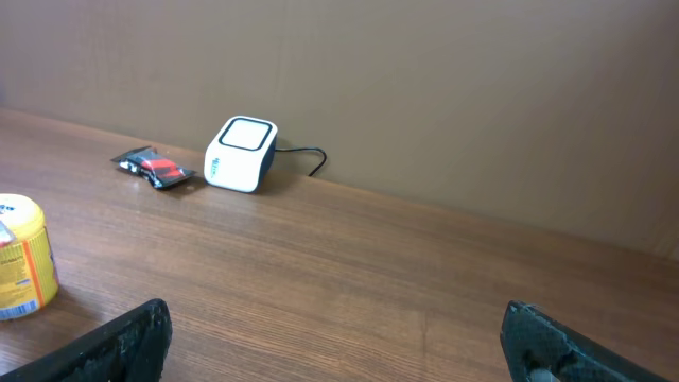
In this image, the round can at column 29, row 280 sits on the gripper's left.
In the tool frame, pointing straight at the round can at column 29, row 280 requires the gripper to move down.
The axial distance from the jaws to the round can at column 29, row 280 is 14.8 cm.
